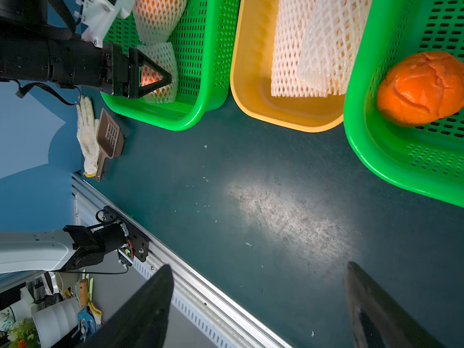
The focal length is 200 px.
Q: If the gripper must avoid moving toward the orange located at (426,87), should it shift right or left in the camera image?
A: left
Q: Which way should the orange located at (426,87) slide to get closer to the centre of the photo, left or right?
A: left
